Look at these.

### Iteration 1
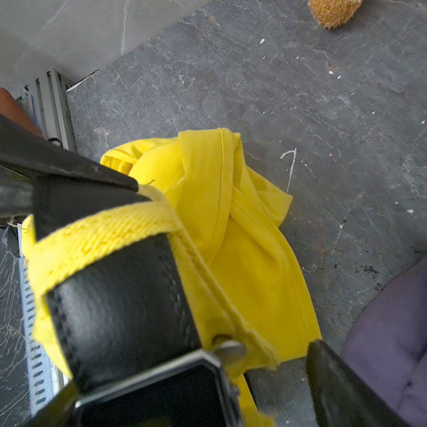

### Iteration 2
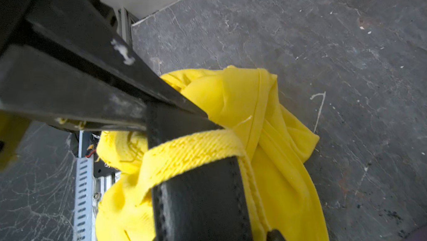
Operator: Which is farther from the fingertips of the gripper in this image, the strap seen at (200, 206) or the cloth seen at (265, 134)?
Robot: the cloth
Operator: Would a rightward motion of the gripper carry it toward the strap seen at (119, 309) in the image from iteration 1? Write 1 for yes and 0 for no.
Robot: 0
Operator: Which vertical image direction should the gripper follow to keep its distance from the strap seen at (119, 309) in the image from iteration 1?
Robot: down
